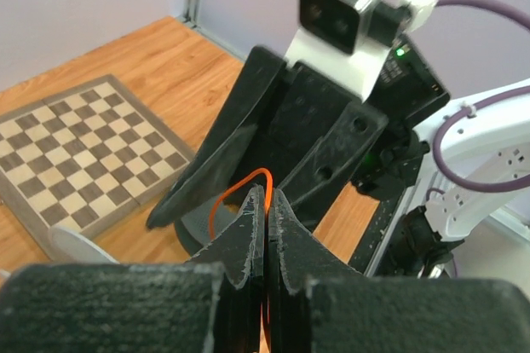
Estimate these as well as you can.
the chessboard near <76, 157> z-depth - 61.5 cm
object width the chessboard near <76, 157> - 28.7 cm
